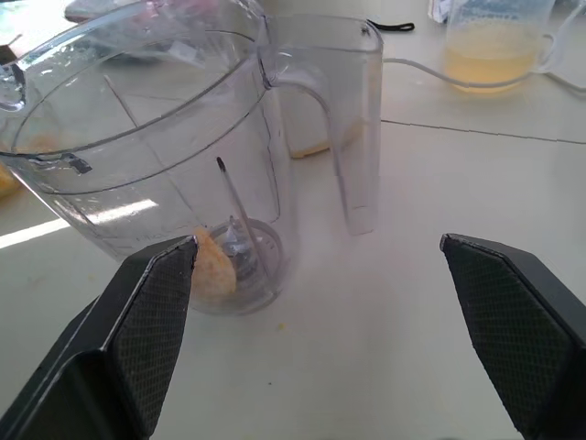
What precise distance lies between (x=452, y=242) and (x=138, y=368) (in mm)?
80

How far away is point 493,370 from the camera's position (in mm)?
76

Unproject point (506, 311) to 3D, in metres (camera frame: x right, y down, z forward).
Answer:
(0.044, 0.019, 0.072)

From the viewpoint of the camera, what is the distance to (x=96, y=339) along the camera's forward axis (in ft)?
0.187

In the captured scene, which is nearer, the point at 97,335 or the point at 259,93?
the point at 97,335

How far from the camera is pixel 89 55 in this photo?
0.592 feet

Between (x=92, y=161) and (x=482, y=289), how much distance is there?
4.49 inches

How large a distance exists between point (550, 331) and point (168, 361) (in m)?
0.072

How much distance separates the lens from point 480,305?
0.269 feet

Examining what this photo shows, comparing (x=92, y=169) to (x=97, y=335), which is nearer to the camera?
(x=97, y=335)

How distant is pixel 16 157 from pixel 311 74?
0.107 meters

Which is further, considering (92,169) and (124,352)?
(92,169)

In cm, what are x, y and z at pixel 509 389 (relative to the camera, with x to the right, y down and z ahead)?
(4.4, 3.4, 7.1)

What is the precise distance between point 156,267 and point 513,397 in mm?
75

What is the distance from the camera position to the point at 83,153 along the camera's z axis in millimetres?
110

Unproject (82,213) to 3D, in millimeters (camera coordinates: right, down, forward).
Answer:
(-76, -2, 136)

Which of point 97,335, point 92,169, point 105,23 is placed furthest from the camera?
point 105,23

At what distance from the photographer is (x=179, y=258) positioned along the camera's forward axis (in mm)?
87

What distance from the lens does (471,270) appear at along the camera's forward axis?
0.087m

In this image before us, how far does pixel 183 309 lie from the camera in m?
0.088

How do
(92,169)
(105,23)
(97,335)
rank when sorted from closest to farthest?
(97,335) < (92,169) < (105,23)

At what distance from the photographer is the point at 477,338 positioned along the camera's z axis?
0.083 meters
